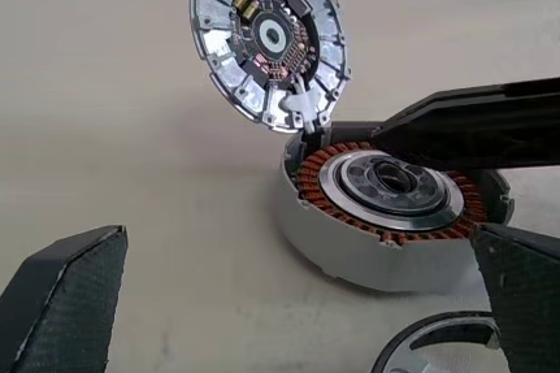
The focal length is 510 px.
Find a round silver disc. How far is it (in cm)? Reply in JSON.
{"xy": [396, 195], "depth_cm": 20.2}
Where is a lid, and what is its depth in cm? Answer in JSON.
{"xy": [267, 30], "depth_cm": 23.3}
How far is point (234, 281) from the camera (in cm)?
19.2
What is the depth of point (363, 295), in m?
0.191
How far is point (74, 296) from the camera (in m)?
0.075
